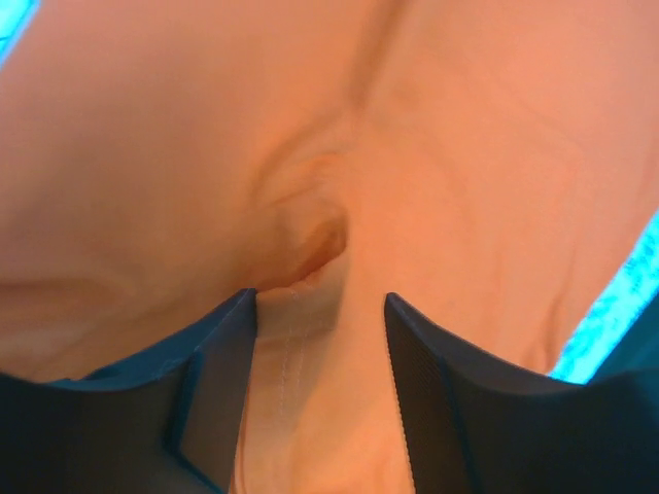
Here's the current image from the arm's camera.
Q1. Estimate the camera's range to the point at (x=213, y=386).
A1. Approximately 9.7 centimeters

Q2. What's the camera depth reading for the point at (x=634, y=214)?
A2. Approximately 27.8 centimeters

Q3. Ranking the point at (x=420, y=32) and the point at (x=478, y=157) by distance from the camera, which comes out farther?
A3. The point at (x=478, y=157)

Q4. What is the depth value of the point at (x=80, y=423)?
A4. Approximately 4.9 centimeters

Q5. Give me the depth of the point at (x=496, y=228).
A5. Approximately 22.0 centimeters

